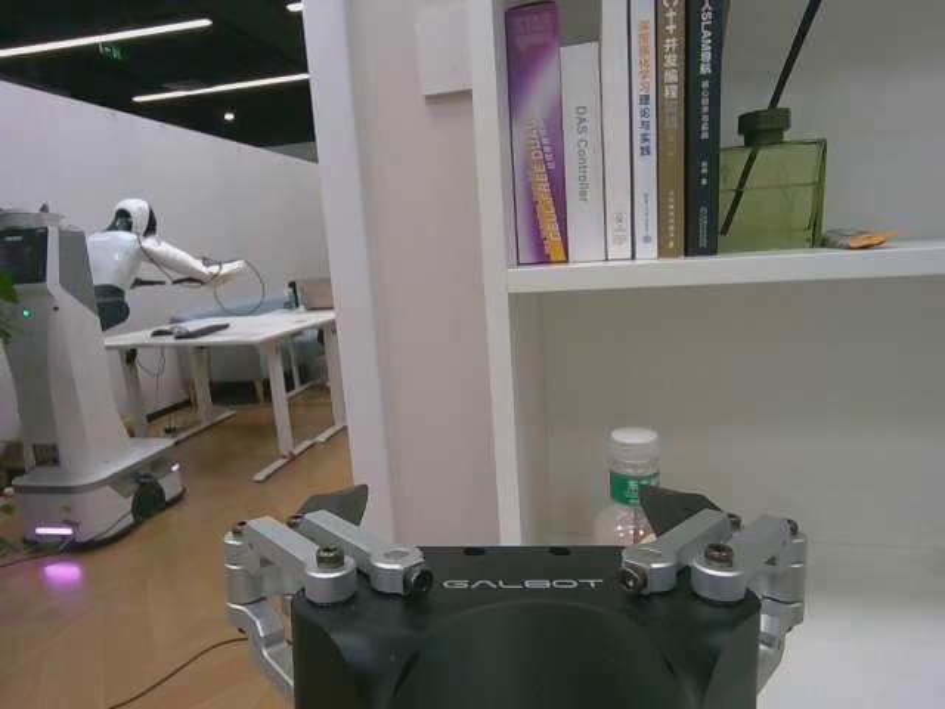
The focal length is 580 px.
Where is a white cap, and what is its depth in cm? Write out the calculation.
Pixel: (635, 443)
Edges: (610, 444), (657, 444)
Size in the image = 657 - 610 = 47 px
Physical size ≈ 3.8 cm
Distance from the camera = focal length · physical size / size in the image = 580 · 3.8 / 47 = 46.9 cm
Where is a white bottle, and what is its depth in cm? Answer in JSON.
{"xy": [622, 525], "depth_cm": 47.9}
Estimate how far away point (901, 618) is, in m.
0.543
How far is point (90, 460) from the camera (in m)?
2.263
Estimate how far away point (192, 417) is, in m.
3.980
